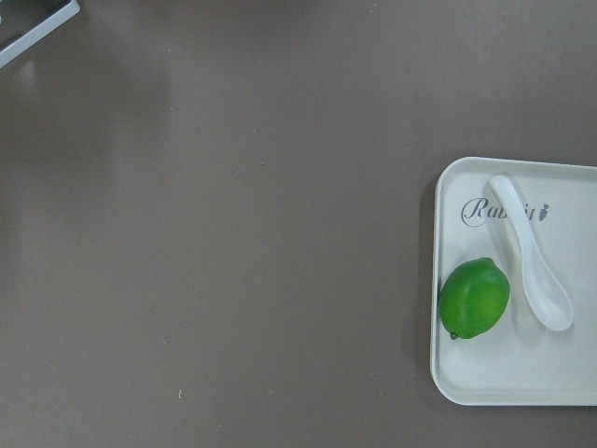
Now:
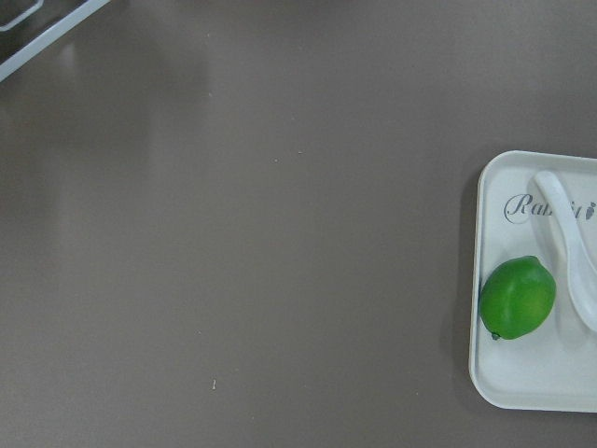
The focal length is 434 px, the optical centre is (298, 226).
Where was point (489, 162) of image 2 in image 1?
[445, 168]
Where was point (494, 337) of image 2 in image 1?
[453, 337]
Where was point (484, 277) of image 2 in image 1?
[443, 279]
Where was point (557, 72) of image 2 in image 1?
[509, 80]
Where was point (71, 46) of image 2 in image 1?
[32, 61]
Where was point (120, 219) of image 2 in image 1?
[85, 232]
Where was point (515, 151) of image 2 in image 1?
[470, 157]
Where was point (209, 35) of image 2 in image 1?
[170, 48]
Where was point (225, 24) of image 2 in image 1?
[186, 38]
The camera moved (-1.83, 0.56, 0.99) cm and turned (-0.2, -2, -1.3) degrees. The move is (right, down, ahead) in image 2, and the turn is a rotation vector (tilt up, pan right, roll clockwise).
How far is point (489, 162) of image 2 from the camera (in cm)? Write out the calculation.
Same point in image 1: (445, 168)
Lens distortion: small
Without the rotation = (445, 168) rotated by (0.2, 2, 1.3) degrees = (463, 169)
Parallax in x = 463 − 489 = -26 px
Pixels from centre = 463 − 298 = 165 px
Depth = (focal length × move right − pixels from centre × move ahead) ÷ parallax = (434 × (-1.83) − 165 × 0.99) ÷ (-26) = (-794.22 − 163.35) ÷ (-26) = -957.57 ÷ (-26) = 36.8 cm
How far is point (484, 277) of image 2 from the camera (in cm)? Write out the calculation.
Same point in image 1: (443, 279)
Lens distortion: small
Without the rotation = (443, 279) rotated by (0.2, 2, 1.3) degrees = (459, 282)
Parallax in x = 459 − 484 = -25 px
Pixels from centre = 459 − 298 = 161 px
Depth = (focal length × move right − pixels from centre × move ahead) ÷ parallax = (434 × (-1.83) − 161 × 0.99) ÷ (-25) = (-794.22 − 159.39) ÷ (-25) = -953.61 ÷ (-25) = 38.1 cm
